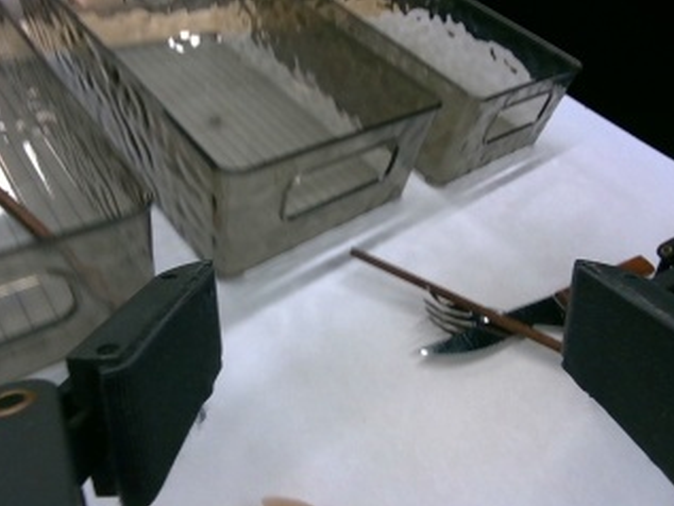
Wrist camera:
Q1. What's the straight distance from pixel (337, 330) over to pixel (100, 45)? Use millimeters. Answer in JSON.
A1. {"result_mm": 191}

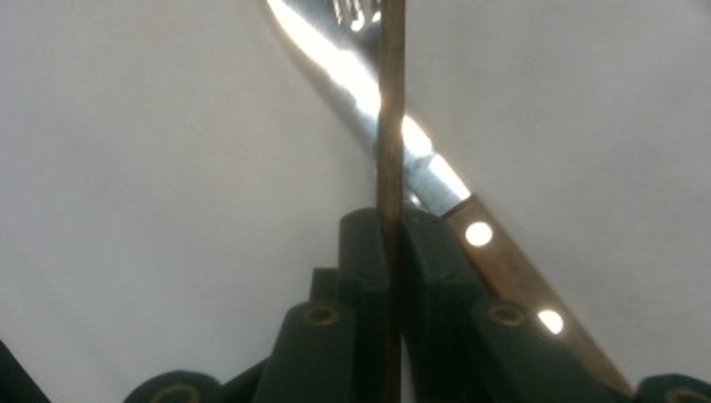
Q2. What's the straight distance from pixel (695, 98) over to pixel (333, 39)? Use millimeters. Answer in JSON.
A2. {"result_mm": 106}

